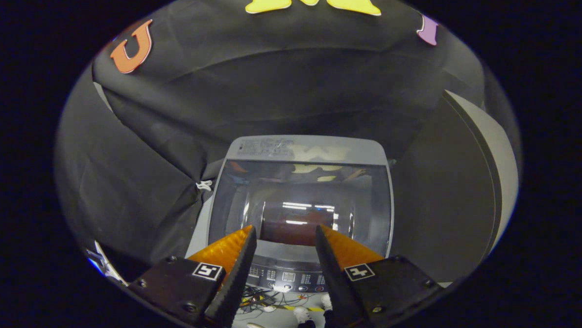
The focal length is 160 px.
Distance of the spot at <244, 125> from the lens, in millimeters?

The depth is 686 mm.

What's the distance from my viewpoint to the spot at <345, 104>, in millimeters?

About 567 mm from the camera.

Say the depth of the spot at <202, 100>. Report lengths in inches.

Around 20.1 in.

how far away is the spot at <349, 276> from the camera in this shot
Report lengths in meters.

About 0.060 m.

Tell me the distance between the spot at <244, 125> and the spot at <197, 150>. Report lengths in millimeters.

approx 427 mm

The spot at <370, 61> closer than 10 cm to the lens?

No.

